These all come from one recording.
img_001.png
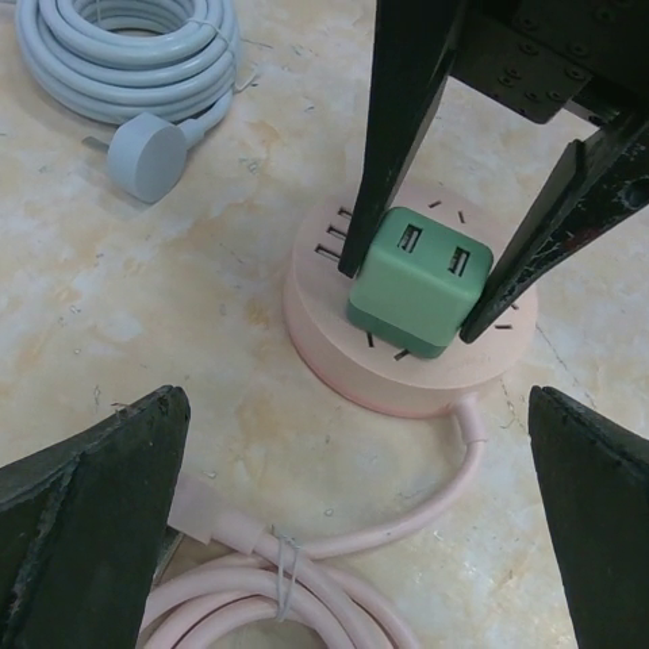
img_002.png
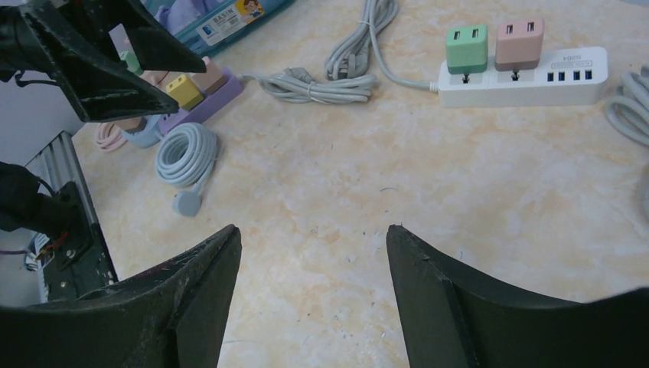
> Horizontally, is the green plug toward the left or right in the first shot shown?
right
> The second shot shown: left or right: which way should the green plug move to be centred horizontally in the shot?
left
